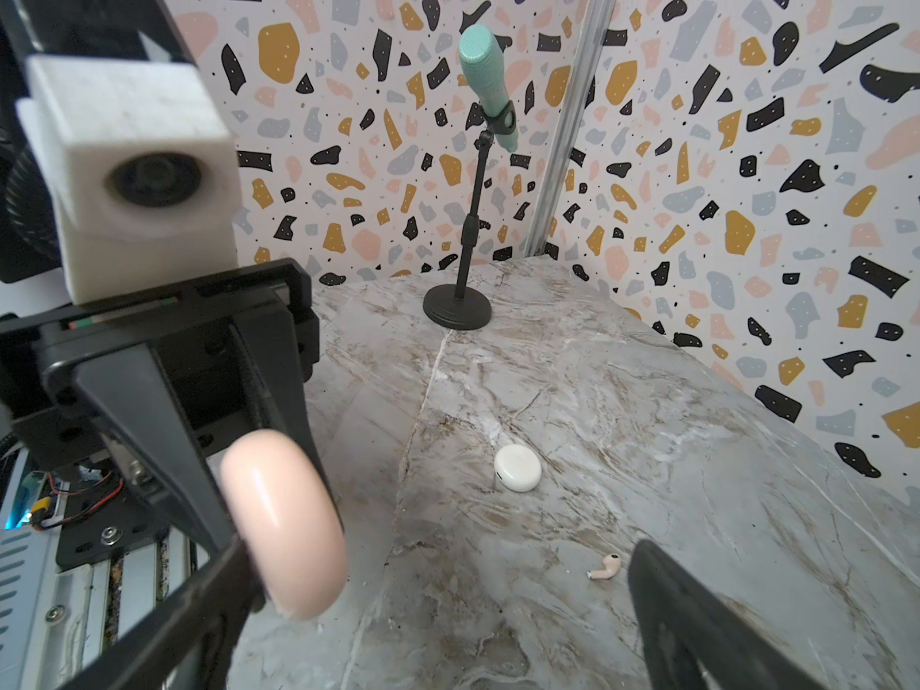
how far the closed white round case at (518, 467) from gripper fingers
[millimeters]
321

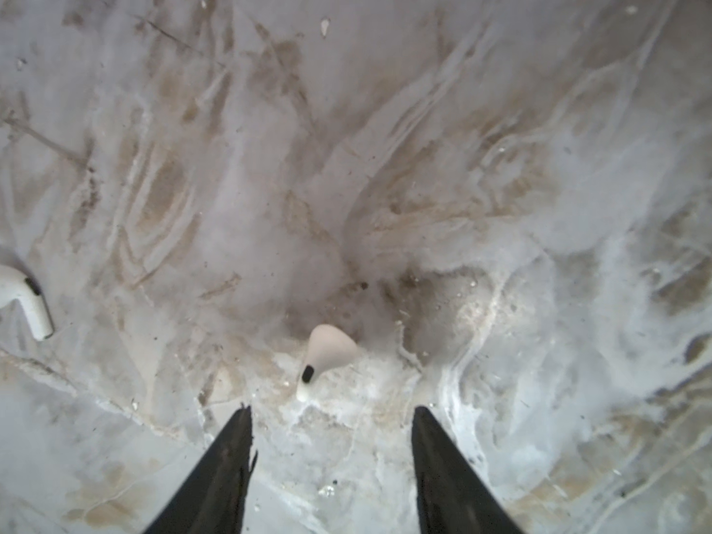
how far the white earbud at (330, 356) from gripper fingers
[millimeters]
23

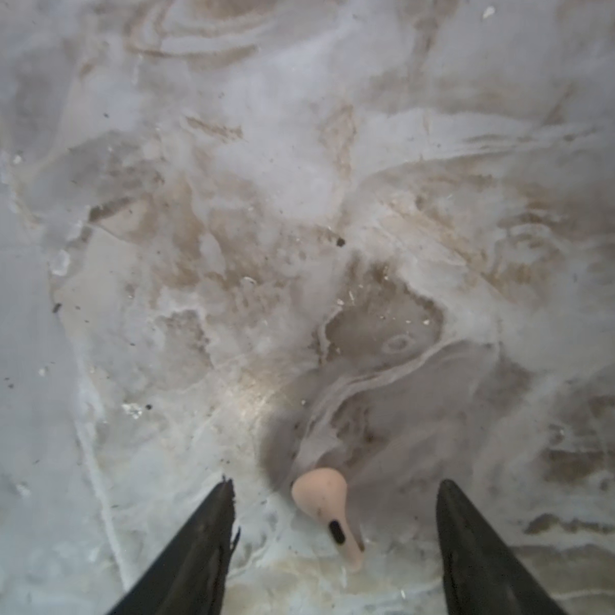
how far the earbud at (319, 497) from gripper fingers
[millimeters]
15

